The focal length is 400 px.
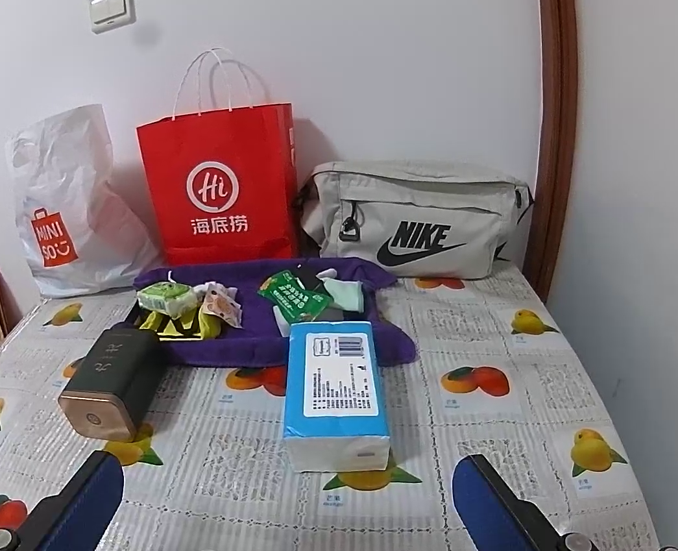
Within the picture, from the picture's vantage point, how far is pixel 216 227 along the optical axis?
632 millimetres

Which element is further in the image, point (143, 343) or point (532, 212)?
point (532, 212)

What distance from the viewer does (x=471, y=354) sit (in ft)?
1.585

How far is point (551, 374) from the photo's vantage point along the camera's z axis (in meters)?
0.447

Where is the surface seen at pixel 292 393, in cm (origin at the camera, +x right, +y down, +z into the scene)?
(-4.1, 10.5, 34.4)

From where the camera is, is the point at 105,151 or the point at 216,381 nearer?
the point at 216,381

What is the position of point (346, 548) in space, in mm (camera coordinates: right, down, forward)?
(11, 211, 261)

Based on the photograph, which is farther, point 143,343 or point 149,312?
point 149,312

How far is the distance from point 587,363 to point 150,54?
0.974 metres

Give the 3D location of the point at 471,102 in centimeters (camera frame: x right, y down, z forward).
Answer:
(25.1, -32.8, 67.3)

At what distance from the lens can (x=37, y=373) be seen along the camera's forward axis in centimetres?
43.3

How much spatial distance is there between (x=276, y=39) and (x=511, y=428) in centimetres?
68.0

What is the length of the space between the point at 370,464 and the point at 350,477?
22mm

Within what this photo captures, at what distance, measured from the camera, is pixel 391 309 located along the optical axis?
57.2cm

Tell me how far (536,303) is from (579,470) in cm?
32.8

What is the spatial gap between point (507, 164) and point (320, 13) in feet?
1.451

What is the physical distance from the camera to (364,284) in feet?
1.766

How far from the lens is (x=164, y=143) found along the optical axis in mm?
566

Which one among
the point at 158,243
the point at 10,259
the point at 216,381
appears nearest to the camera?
the point at 216,381

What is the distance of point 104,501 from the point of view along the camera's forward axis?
7.9 cm

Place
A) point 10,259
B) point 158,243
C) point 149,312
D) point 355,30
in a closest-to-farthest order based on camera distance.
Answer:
point 149,312, point 355,30, point 158,243, point 10,259

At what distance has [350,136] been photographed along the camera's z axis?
700mm

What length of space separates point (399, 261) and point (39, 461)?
0.570 metres
